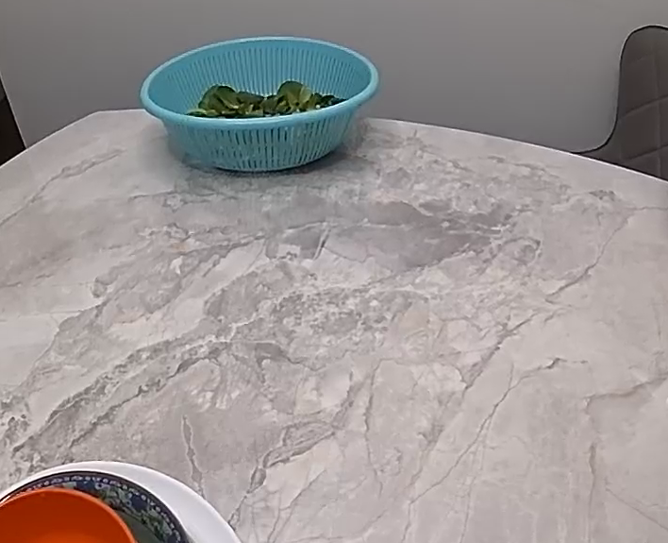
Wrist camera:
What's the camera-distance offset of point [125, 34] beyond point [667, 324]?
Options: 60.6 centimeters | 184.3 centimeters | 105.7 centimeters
60.6 centimeters
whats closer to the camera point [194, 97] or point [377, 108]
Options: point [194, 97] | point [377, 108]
point [194, 97]
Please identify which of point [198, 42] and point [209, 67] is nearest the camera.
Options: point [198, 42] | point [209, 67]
point [209, 67]
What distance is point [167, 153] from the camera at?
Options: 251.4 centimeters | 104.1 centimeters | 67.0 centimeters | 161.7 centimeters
67.0 centimeters
